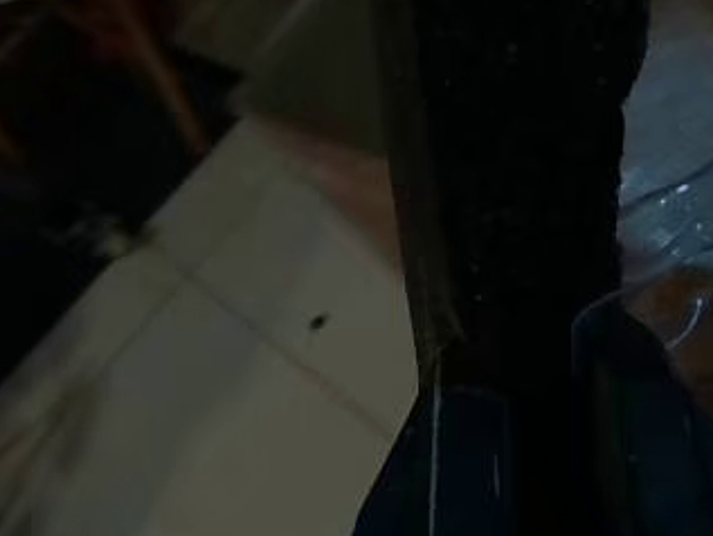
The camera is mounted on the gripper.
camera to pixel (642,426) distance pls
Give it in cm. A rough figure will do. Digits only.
8
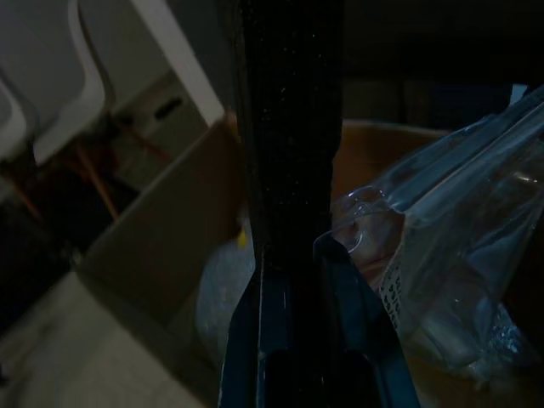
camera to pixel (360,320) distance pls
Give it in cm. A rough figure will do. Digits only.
7
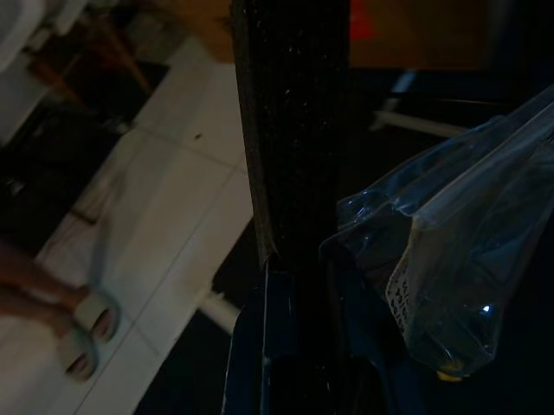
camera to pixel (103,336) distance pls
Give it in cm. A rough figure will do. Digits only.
104
